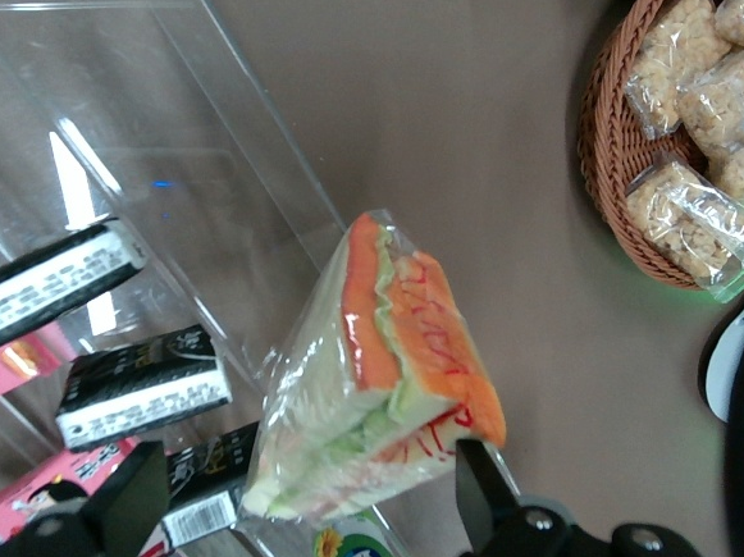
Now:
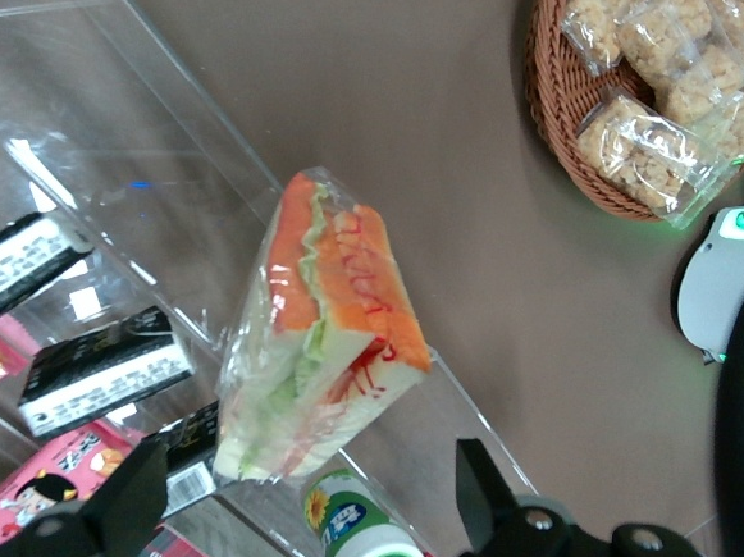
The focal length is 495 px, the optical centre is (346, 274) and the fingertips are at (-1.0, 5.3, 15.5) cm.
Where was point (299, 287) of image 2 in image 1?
[377, 340]
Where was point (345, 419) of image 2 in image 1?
[400, 476]
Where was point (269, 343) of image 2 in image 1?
[348, 398]
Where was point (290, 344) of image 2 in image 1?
[370, 401]
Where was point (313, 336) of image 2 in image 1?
[397, 396]
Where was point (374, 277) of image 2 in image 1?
[446, 334]
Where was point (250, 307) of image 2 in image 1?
[307, 346]
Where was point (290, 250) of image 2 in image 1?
[363, 298]
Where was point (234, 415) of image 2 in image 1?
[284, 458]
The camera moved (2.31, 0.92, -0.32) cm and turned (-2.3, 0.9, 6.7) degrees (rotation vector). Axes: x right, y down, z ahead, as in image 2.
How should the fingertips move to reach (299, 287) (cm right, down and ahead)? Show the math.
Same point in image 1: (377, 340)
Lens distortion: small
With the camera's turn undone = (377, 340) rotated by (2.3, -0.9, -6.7) degrees = (375, 316)
Shift in x = 375 - 299 = 76 px
Pixels from centre = 375 - 346 = 29 px
Depth = (focal length × move right - pixels from centre × move ahead) / shift = (495 × 2.31 - 29 × (-0.32)) / 76 = (1143.45 - (-9.28)) / 76 = 1152.73 / 76 = 15.2 cm
Right of the camera = (x - centre x) × depth / focal length = (299 - 346) × 15.2 / 495 = -1.4 cm
Down from the camera = (y - centre y) × depth / focal length = (287 - 274) × 15.2 / 495 = 0.4 cm
From the fingertips = (right, down, depth) - fingertips = (-1.4, 0.4, 15.2) - (-1.0, 5.3, 15.5) = (-0.4, -4.9, -0.3) cm
Between the fingers? no
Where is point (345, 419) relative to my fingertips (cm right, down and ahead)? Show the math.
Same point in image 1: (400, 476)
Lens distortion: small
With the camera's turn undone = (400, 476) rotated by (2.3, -0.9, -6.7) degrees = (413, 446)
Shift in x = 413 - 345 = 68 px
Pixels from centre = 413 - 346 = 67 px
Depth = (focal length × move right - pixels from centre × move ahead) / shift = (495 × 2.31 - 67 × (-0.32)) / 68 = (1143.45 - (-21.44)) / 68 = 1164.89 / 68 = 17.1 cm
Right of the camera = (x - centre x) × depth / focal length = (345 - 346) × 17.1 / 495 = 0.0 cm
Down from the camera = (y - centre y) × depth / focal length = (419 - 274) × 17.1 / 495 = 5.0 cm
From the fingertips = (right, down, depth) - fingertips = (0.0, 5.0, 17.1) - (-1.0, 5.3, 15.5) = (1.0, -0.3, 1.6) cm
Between the fingers? no
